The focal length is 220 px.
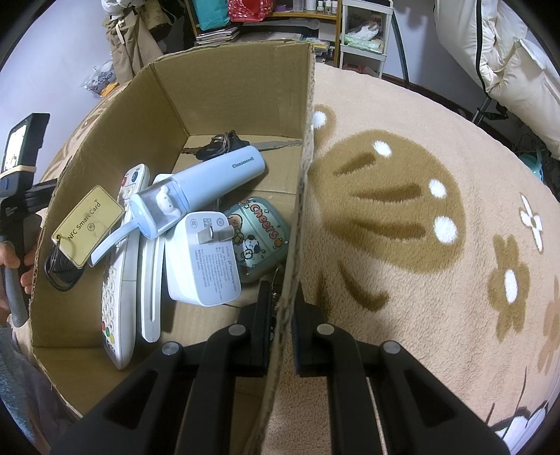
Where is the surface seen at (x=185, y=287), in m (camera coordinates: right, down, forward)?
(-0.052, 0.030, 0.111)

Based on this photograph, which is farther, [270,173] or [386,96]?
[386,96]

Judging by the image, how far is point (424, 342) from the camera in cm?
12.7

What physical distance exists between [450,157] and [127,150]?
344 millimetres

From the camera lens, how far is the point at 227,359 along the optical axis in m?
0.061

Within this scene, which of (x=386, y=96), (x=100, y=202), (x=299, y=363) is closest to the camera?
(x=299, y=363)

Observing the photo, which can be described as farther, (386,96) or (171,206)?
(386,96)

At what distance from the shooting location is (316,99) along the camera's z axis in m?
0.243

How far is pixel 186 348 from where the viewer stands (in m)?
0.069

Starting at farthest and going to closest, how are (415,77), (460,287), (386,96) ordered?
(415,77), (386,96), (460,287)

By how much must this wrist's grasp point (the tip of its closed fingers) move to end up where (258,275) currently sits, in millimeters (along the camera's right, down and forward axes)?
(-15, -7, 17)

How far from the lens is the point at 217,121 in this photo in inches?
7.75

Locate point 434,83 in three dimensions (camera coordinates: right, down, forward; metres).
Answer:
(0.880, -0.845, 0.754)

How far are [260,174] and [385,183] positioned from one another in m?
0.118

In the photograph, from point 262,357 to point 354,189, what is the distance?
0.525 ft

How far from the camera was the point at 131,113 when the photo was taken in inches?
5.00

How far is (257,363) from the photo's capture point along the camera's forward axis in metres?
0.064

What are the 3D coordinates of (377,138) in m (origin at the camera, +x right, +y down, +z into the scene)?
(0.110, -0.106, 0.207)

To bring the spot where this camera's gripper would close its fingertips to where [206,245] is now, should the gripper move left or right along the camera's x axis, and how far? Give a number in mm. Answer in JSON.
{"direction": "left", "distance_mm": 41}

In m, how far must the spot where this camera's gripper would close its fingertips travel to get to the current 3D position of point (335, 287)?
0.047

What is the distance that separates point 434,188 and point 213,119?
0.240 metres

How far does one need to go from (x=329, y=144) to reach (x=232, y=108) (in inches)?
4.12

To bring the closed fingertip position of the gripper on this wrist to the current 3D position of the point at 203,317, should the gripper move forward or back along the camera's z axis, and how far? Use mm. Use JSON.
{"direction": "forward", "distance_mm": 21}

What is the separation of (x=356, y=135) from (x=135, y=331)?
27.4 cm

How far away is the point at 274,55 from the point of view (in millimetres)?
121

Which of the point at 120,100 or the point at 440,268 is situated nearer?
the point at 120,100

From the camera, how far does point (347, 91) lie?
252 millimetres
